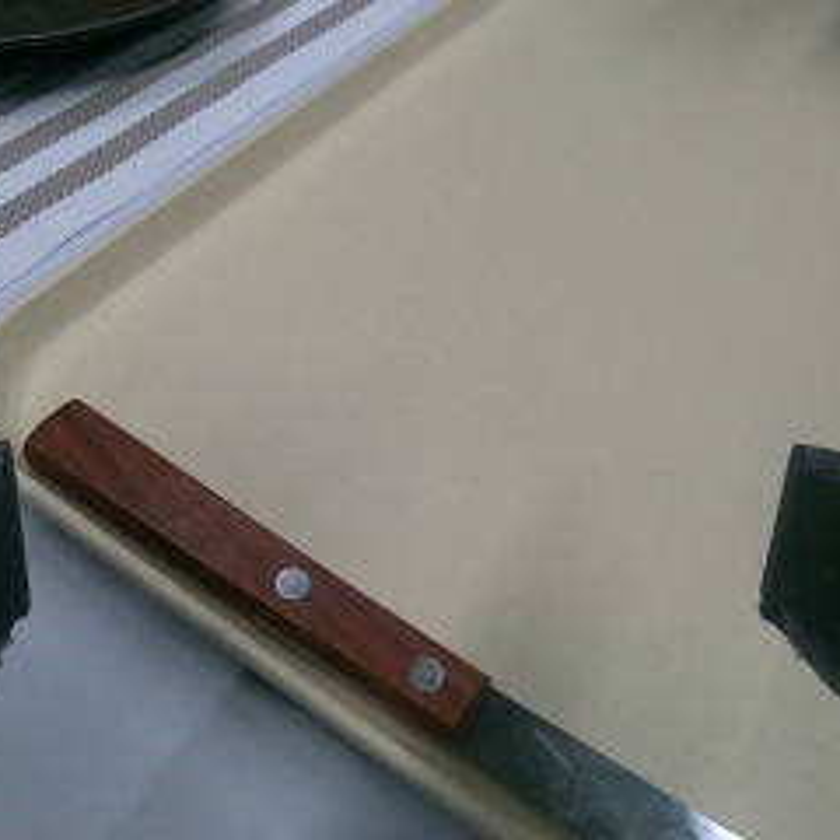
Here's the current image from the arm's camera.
Check the length of the brown wooden handle @ (110, 474). Measure in inches. Format: JSON
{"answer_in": 3.8}
Is the brown wooden handle @ (110, 474)'s width under 1.2 in? Format: JSON
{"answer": true}
For the log: distance between the brown wooden handle @ (110, 474) and the tray @ (642, 243)? Measure in inches. Format: JSON
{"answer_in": 6.3}
Need depth of the brown wooden handle @ (110, 474) from the camera. Measure in inches. Format: JSON
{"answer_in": 5.8}
I'd like the distance from the camera to the tray @ (642, 243). Measure in inches. Format: JSON
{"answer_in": 8.5}
